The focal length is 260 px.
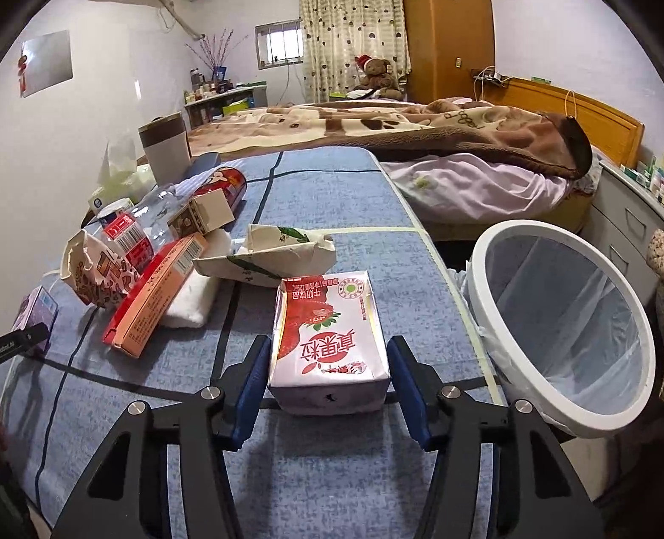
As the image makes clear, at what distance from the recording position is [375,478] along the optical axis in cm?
9.0

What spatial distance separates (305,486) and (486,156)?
743mm

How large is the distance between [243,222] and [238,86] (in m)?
2.684

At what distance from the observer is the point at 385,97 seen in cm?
199.7

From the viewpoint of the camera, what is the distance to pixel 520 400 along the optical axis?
0.202 ft

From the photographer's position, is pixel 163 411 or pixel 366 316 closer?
pixel 163 411

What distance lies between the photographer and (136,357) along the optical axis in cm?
12.5

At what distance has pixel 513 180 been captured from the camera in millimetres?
529

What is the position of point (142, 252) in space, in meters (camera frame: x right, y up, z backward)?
(-0.180, 0.018, -0.200)

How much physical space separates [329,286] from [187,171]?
404mm

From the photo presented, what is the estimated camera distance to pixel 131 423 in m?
0.051

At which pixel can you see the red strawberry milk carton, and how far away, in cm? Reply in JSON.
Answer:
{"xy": [329, 340], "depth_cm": 11.3}

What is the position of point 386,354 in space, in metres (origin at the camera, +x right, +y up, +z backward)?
(0.023, -0.035, -0.104)

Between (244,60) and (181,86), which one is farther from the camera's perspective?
(244,60)

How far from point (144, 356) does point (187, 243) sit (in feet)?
0.300

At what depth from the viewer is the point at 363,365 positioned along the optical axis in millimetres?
100

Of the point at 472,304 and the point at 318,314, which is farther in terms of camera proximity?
the point at 472,304

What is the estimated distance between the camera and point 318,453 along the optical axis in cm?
10.1
